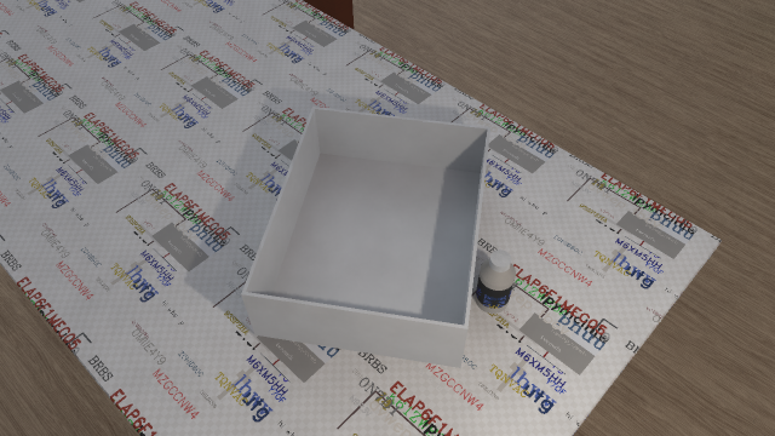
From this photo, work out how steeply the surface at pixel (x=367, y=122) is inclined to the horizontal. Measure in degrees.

90

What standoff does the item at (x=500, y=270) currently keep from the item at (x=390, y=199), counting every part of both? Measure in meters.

0.009

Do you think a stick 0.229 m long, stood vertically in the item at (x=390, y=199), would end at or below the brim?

no

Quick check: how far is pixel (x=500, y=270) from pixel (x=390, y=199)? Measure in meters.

0.281

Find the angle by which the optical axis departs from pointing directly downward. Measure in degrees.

39

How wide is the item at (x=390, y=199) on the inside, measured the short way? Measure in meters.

0.296

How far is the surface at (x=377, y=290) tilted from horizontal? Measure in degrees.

0

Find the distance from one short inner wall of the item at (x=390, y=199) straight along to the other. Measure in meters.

0.376

